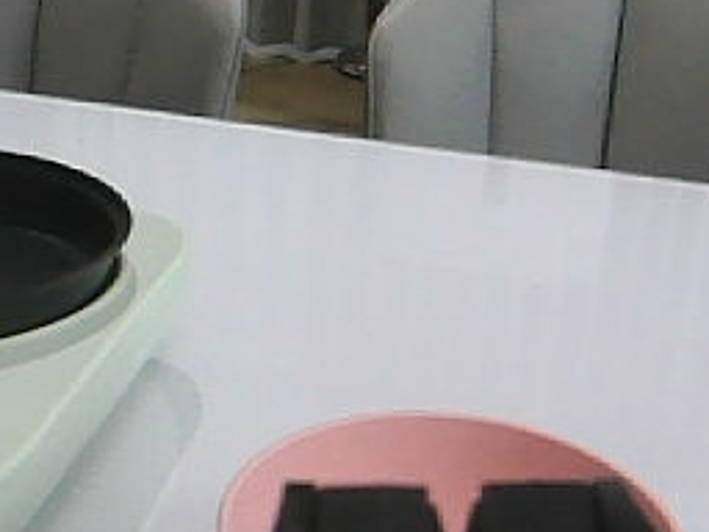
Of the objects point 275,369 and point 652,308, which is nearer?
point 275,369

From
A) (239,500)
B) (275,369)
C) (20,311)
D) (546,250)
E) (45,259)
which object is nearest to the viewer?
(239,500)

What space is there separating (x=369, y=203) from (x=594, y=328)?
19.0 centimetres

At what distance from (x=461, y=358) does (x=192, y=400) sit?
0.130 m

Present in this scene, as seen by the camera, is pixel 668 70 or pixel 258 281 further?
pixel 668 70

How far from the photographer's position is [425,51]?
1.268m

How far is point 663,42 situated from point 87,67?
0.581 meters

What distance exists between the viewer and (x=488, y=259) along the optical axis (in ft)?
2.432

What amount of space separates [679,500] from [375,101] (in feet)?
2.563

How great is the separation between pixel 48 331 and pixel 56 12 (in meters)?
1.003

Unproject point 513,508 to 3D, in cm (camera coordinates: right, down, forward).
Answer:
(1.2, 1.9, 10.7)

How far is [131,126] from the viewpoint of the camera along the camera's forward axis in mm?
905

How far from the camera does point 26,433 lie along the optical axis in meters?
0.416

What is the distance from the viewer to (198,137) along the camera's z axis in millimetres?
898

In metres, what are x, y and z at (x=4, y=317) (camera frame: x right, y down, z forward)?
(-0.117, 0.017, 0.465)

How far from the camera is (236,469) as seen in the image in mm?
519

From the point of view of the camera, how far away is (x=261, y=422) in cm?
55.5

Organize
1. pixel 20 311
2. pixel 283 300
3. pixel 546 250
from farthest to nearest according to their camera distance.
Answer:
pixel 546 250, pixel 283 300, pixel 20 311

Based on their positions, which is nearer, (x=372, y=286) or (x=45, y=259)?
(x=45, y=259)

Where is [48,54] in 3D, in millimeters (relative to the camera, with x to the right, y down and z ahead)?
(-316, -220, 1428)

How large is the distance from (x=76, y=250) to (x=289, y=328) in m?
0.121

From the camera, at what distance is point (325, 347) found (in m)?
0.622

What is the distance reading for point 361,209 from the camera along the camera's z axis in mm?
797
